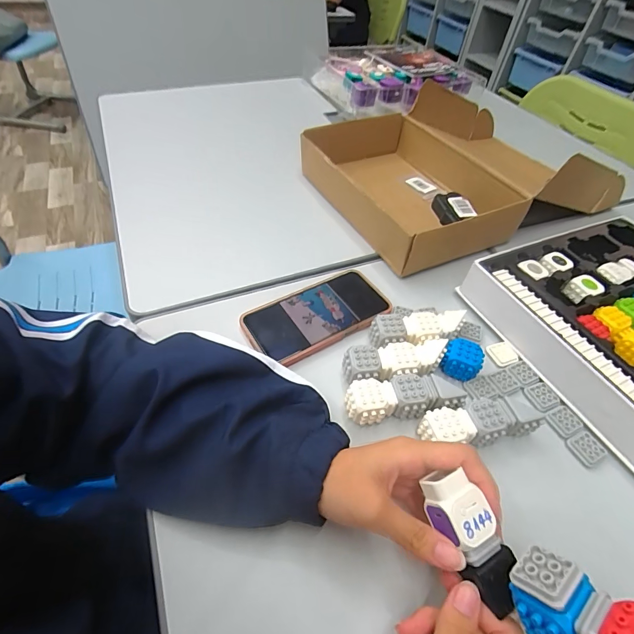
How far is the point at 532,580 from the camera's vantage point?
0.190 m

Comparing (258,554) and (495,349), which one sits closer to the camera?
(258,554)

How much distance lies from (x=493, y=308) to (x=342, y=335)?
181 mm

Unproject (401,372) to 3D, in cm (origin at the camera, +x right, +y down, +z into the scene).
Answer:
(8.2, 5.5, 35.7)

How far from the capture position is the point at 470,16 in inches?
77.12

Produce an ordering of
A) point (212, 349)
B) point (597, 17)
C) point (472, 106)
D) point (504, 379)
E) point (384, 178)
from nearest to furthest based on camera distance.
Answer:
point (212, 349) < point (504, 379) < point (384, 178) < point (472, 106) < point (597, 17)

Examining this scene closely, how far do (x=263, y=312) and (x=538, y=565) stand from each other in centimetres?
31.9

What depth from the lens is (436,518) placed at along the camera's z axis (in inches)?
9.36

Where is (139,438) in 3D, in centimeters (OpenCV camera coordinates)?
(-13.9, 9.5, 28.5)

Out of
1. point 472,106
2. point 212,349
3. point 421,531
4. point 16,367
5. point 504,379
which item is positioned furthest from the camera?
point 472,106

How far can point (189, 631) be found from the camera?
24.9 centimetres

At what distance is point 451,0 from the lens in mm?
2107

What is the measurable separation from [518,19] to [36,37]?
2316mm

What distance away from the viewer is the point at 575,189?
522mm

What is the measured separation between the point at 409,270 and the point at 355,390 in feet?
0.677

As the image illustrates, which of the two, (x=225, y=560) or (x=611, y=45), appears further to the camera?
(x=611, y=45)

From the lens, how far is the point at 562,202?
0.529 metres

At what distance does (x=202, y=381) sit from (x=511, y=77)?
2339mm

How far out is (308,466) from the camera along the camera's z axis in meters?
0.263

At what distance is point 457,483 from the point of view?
0.771 ft

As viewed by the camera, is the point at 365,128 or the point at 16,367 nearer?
the point at 16,367

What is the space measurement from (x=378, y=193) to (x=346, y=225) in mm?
89

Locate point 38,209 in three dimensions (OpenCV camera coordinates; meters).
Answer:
(-1.152, -0.444, 1.505)
